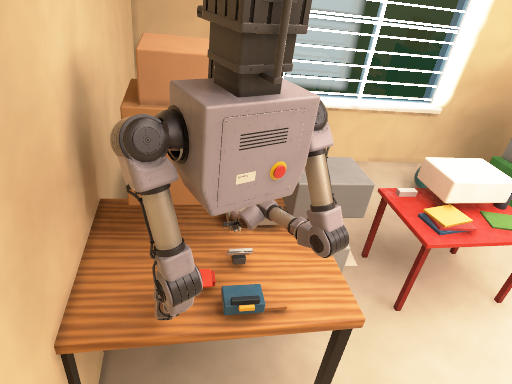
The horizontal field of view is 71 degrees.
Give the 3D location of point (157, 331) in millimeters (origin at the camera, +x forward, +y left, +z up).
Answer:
(1230, 337, -477)

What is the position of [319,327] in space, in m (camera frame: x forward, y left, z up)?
(1.350, -0.238, -0.509)

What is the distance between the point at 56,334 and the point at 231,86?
101.0 centimetres

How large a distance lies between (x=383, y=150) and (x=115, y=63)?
10.507 ft

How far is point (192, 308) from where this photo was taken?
132.8 cm

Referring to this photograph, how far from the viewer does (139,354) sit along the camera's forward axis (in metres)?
1.952

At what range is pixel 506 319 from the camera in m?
2.476

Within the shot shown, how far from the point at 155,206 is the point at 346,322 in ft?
3.109

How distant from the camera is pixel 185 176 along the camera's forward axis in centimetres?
80.5

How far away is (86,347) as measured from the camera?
1.177m

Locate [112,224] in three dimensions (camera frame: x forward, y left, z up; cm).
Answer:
(167.7, 66.9, -15.1)

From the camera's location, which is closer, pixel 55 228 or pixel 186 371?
pixel 55 228

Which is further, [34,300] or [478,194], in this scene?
[478,194]

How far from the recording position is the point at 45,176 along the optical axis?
1073 mm

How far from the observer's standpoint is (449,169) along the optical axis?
7.752 feet

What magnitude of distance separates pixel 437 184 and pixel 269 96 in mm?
2012

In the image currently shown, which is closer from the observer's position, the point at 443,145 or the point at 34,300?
the point at 34,300

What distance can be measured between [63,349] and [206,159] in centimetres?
90.2

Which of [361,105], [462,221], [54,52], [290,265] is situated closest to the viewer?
[54,52]

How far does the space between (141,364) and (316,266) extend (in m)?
1.096

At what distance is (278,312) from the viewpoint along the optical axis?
4.455 feet

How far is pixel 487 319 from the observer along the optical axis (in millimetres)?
2456

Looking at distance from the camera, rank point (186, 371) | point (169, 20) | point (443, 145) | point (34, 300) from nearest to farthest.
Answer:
point (34, 300), point (186, 371), point (169, 20), point (443, 145)
